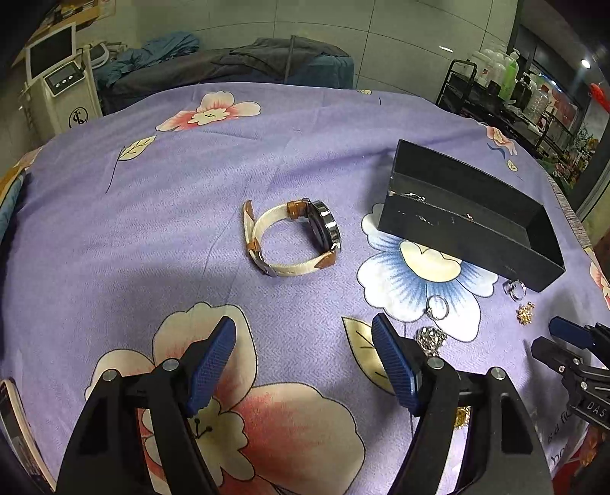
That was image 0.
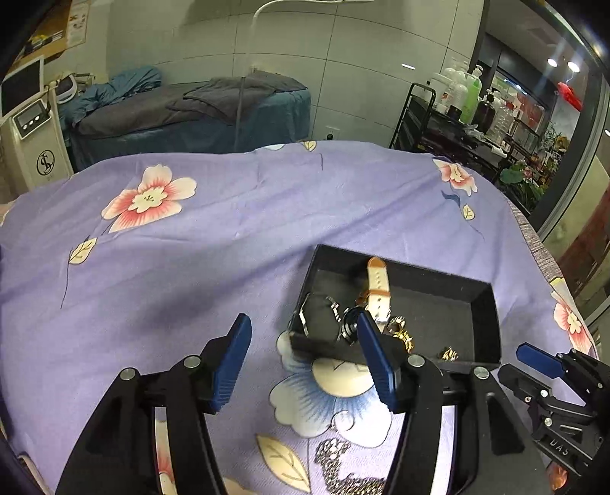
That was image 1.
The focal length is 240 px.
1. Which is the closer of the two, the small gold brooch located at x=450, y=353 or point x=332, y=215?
the small gold brooch located at x=450, y=353
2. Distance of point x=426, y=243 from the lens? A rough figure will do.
29 centimeters
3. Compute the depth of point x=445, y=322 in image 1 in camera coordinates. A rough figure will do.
21 centimeters
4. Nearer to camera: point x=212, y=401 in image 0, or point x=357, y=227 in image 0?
point x=212, y=401 in image 0
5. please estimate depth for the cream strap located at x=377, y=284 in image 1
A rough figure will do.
18 centimeters
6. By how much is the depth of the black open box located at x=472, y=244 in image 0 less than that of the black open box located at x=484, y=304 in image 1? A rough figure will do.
4 centimeters
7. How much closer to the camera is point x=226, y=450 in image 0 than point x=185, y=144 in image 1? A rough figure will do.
65 centimeters
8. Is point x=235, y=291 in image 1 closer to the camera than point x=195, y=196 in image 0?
no
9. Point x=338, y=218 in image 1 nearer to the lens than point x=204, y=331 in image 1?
no
